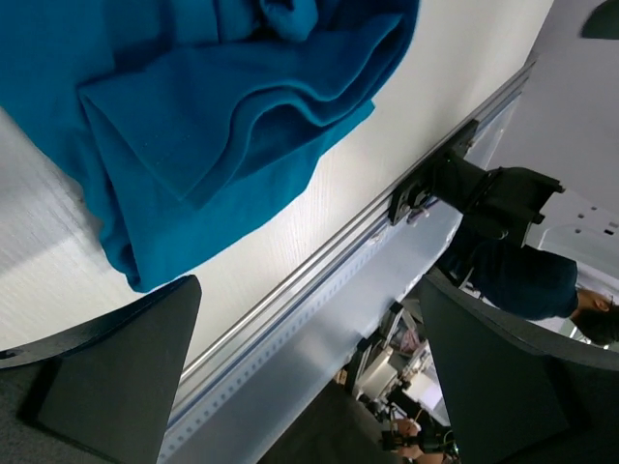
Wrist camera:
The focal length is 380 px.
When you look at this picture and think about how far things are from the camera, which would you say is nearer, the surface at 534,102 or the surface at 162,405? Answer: The surface at 162,405
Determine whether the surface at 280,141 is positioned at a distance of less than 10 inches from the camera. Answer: Yes
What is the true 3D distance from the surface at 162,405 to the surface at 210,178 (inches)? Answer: 3.0 inches
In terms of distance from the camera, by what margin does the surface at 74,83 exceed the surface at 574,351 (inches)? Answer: 1.8 inches
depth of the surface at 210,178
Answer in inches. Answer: 5.4 inches
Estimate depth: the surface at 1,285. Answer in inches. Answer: 6.1 inches
